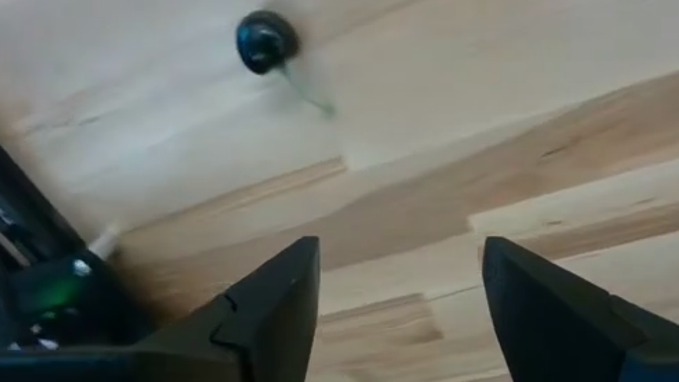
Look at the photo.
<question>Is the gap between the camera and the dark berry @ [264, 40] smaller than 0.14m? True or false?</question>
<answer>False.</answer>
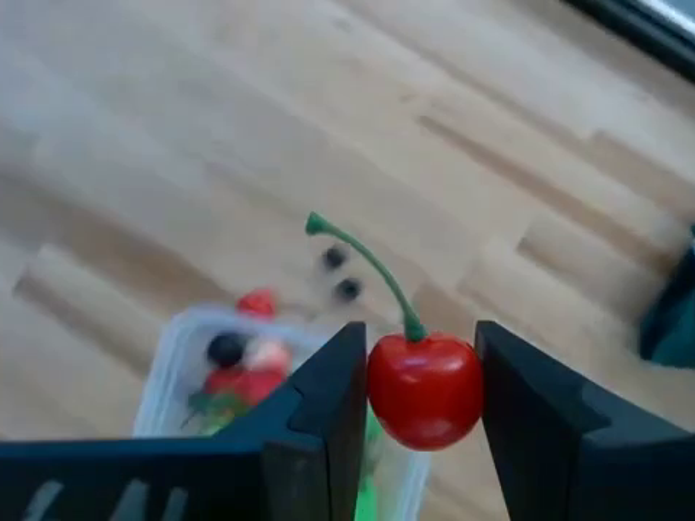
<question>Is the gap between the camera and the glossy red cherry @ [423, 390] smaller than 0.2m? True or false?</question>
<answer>True.</answer>
